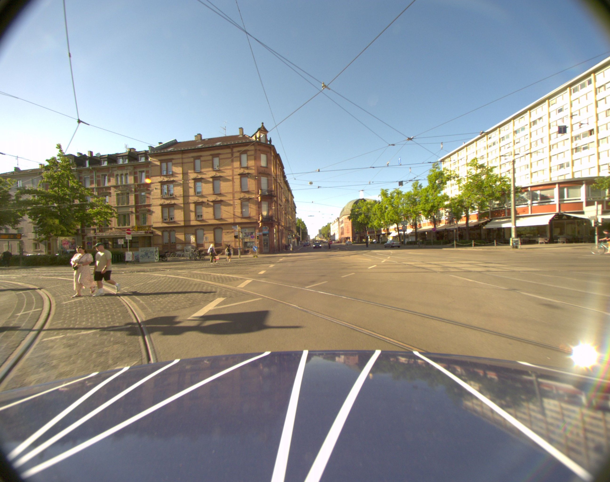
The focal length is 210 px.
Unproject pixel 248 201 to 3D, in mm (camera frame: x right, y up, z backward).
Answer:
(-8587, 6316, -32052)

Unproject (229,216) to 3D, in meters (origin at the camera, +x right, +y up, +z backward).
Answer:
(-11.64, 4.11, -32.59)

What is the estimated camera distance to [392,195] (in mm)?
55641

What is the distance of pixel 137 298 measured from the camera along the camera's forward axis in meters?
6.72

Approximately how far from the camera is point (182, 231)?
111 ft

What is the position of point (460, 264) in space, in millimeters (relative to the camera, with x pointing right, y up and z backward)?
(5769, -799, -7998)

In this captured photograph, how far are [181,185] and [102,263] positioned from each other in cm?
3199

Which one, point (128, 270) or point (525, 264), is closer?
point (525, 264)

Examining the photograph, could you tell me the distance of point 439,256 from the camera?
1125 centimetres

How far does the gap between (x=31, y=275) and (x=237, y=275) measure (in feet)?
46.2

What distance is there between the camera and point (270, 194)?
3267cm

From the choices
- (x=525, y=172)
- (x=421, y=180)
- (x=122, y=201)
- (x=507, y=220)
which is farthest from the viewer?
(x=525, y=172)

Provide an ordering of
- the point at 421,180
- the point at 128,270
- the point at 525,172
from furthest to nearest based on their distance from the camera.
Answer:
the point at 525,172, the point at 421,180, the point at 128,270

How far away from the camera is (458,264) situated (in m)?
8.05

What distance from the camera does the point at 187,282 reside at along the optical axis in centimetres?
939

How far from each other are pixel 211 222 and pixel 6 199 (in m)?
22.8

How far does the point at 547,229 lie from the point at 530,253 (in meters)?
26.6

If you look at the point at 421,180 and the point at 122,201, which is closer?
the point at 122,201

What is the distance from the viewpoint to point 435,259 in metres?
9.75

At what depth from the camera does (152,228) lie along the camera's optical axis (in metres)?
34.7

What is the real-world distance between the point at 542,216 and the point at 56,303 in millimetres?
42128

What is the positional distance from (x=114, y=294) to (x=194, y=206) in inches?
1146

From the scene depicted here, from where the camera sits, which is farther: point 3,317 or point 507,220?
point 507,220
